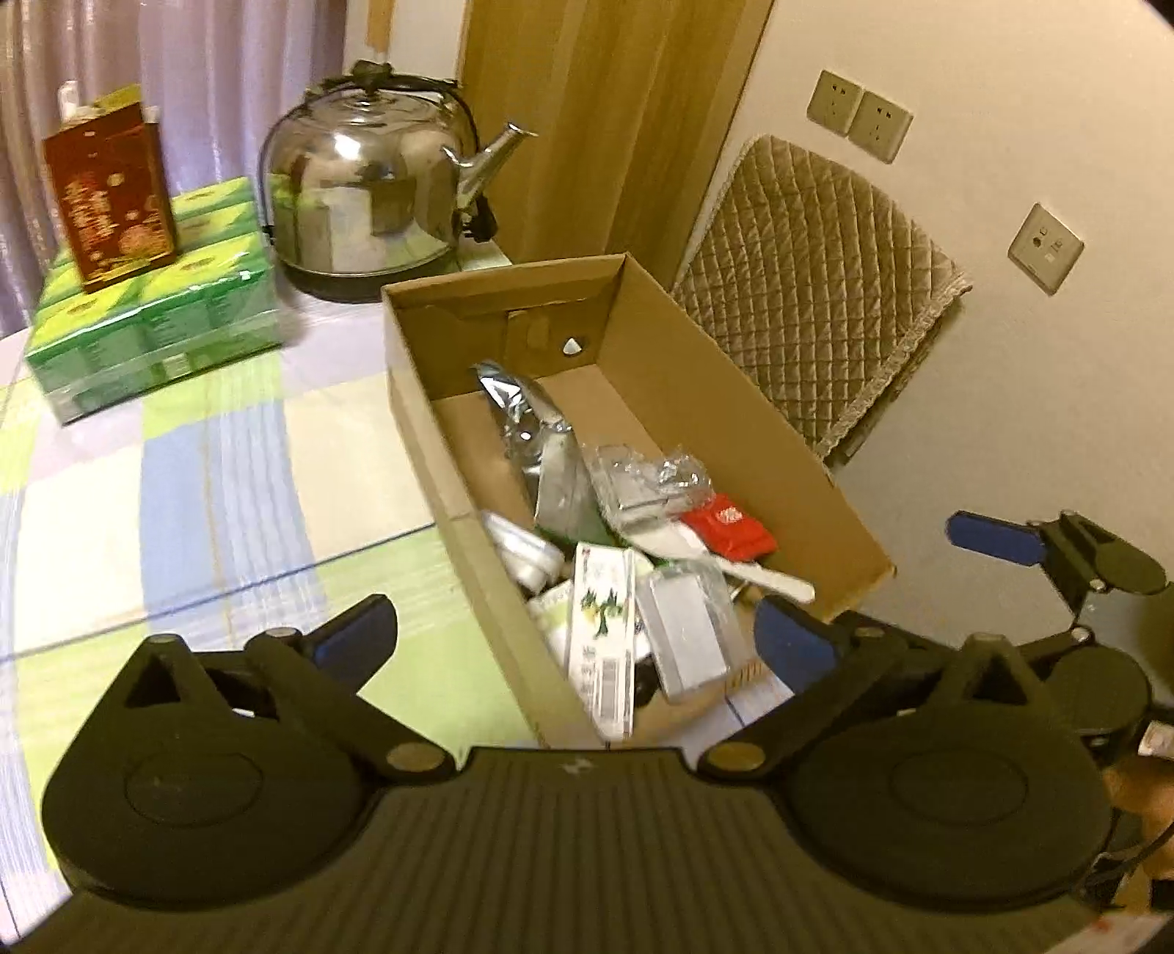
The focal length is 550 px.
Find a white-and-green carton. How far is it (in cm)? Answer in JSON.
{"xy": [606, 617], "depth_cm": 29.8}
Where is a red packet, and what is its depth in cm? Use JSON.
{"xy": [727, 525], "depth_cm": 36.4}
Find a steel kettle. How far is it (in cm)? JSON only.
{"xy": [367, 191], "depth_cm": 42.5}
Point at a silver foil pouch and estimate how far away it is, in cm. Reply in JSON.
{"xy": [544, 441], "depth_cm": 36.8}
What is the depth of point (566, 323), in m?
0.44
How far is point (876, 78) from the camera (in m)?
0.54
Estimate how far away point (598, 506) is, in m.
0.35
